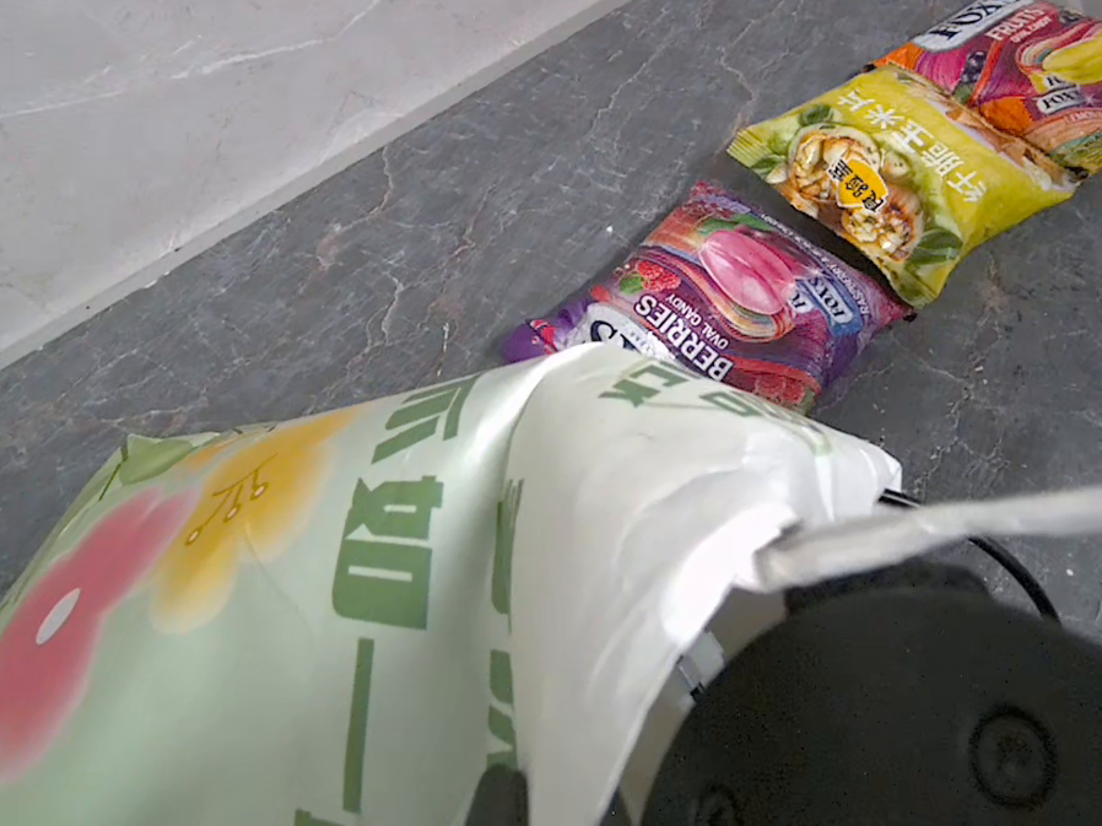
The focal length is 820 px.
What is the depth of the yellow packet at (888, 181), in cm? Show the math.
Physical span: about 9.4 cm
Edge pixels: (843, 236), (954, 103)
Span in pixels = sqrt((954 - 843)^2 + (236 - 103)^2) = 173 px
Distance from the camera = focal length * physical span / span in pixels = 820 * 9.4 / 173 = 44.6 cm
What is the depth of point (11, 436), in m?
0.413
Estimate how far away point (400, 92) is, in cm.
56.6
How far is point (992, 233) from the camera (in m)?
0.417
